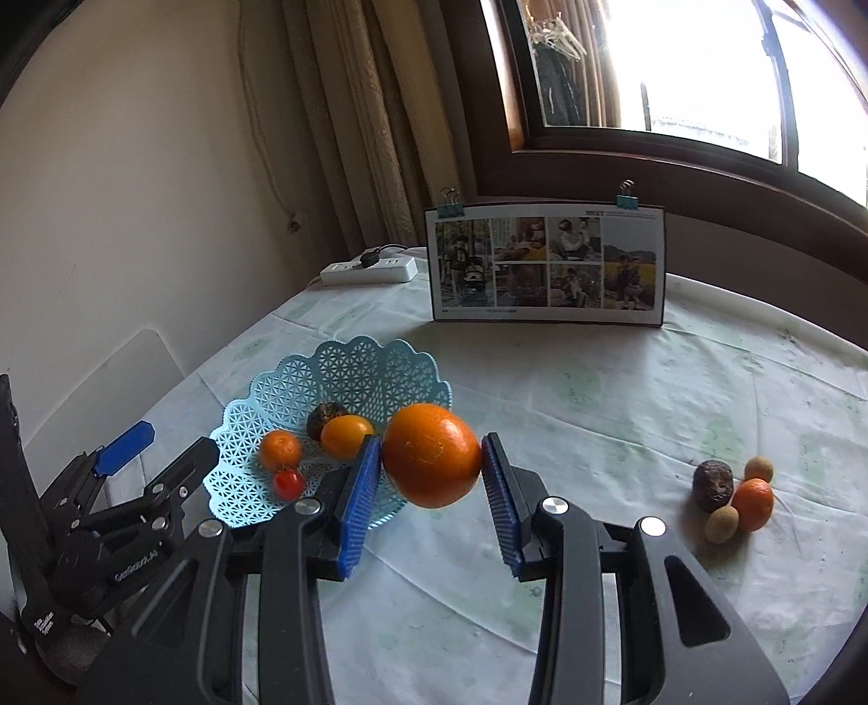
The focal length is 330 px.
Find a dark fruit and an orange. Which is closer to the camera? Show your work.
Dark fruit: pixel (330, 410), depth ≈ 29.4 cm
Orange: pixel (432, 454), depth ≈ 10.8 cm
Comparison: 10.8 < 29.4
Closer: orange
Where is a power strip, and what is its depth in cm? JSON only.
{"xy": [393, 270], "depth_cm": 54.8}
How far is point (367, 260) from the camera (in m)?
0.56
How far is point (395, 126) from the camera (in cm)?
66.1
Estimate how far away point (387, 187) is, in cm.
75.3
